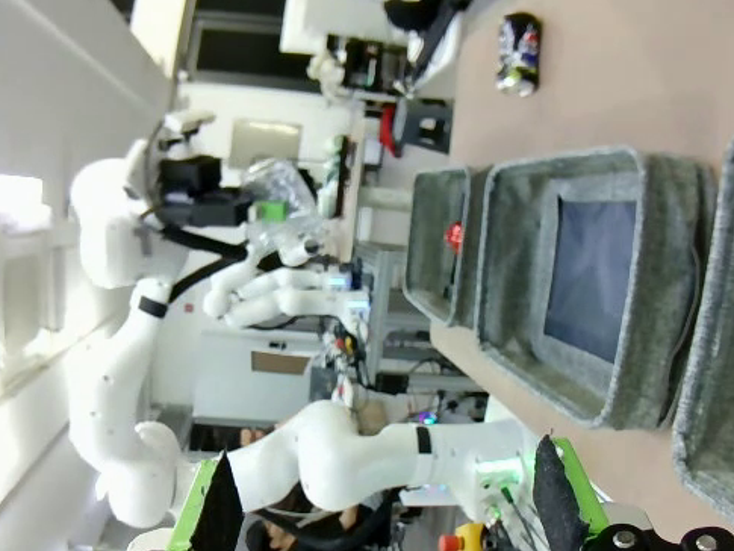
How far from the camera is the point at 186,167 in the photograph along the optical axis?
0.638 metres

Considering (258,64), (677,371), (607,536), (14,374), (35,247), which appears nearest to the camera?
(607,536)

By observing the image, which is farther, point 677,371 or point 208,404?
point 208,404

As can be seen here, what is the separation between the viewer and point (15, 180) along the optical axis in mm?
2471

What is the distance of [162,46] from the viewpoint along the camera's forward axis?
16.177 ft

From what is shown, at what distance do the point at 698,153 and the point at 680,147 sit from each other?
2.5 cm

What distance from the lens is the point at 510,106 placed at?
791 millimetres

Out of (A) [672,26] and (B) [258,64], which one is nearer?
(A) [672,26]

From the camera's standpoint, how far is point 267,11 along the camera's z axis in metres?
5.357

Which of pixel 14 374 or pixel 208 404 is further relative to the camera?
pixel 208 404

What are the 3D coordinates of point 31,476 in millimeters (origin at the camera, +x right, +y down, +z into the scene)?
(-1895, 1087, 2572)

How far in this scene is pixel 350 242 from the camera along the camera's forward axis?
2.369m

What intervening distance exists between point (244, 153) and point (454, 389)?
3.881m

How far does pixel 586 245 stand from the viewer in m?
0.555

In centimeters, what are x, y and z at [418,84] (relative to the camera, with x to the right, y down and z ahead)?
(18.6, -70.2, 194.9)

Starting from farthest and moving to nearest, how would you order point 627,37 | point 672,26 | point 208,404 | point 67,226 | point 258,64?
point 258,64, point 208,404, point 67,226, point 627,37, point 672,26

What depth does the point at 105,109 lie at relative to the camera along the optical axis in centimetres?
370.4

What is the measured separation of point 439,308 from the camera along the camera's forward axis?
34.36 inches

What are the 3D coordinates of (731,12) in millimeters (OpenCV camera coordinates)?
(290, -218, 343)

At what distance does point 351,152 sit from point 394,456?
183.5 centimetres

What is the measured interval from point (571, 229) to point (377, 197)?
1829 millimetres

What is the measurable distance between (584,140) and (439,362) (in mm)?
2099

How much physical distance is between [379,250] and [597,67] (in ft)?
6.116
